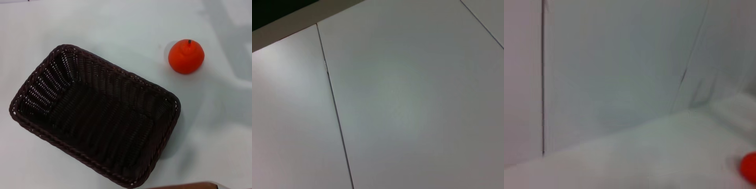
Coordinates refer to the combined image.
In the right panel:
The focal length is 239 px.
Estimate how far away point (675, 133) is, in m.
0.675
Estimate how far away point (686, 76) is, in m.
0.678
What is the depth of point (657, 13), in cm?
48.8
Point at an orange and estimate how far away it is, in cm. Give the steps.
Location: (750, 167)
Endpoints: (747, 154), (747, 180)
Apparent span = 180 - 154 = 26 px
True span ≈ 6.2 cm
Distance = focal length * true span / apparent span = 239 * 6.2 / 26 = 57.0 cm
